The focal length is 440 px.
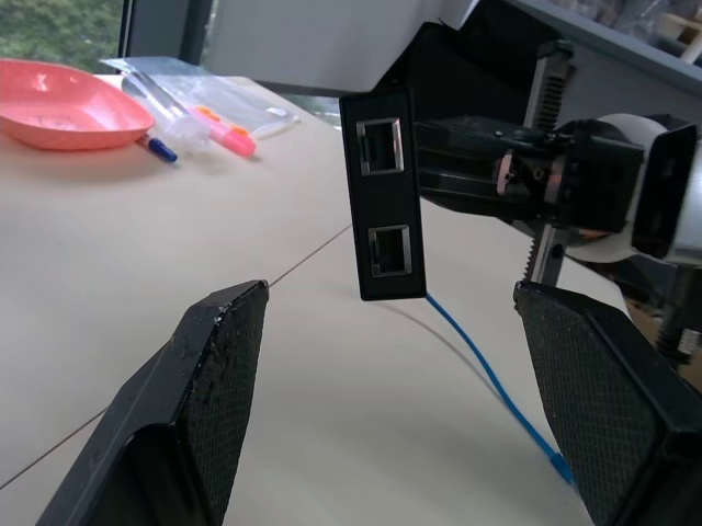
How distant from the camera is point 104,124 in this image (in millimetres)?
452

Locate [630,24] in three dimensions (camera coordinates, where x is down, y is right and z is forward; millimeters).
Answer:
(-726, 835, 1269)

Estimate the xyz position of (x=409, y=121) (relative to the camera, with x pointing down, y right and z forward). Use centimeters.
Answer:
(-3.9, 1.6, 11.6)

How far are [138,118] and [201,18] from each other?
0.371 metres

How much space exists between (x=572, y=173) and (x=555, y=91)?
3.5cm

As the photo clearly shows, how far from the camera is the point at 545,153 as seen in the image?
0.160m

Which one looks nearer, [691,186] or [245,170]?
[691,186]

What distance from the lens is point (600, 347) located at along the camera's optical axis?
0.069 metres

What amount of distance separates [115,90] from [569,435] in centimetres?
54.0

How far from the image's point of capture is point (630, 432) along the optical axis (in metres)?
0.061

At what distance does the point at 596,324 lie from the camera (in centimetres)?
7.2

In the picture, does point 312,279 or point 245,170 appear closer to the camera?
point 312,279

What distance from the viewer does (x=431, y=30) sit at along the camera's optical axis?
108.9 cm

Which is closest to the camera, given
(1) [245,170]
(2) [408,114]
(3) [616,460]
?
(3) [616,460]

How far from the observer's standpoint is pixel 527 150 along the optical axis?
0.521 feet

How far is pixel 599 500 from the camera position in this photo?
6.8 cm

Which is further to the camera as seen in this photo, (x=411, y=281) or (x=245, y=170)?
(x=245, y=170)

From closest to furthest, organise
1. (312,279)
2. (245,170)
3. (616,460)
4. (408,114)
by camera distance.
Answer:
(616,460) < (408,114) < (312,279) < (245,170)

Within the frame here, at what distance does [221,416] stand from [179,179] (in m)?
0.410

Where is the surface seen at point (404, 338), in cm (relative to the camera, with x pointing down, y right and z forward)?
(5.7, 4.3, 34.7)

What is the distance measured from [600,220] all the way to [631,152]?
2.5cm

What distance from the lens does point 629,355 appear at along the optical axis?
0.065 m

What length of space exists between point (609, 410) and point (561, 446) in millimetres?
21
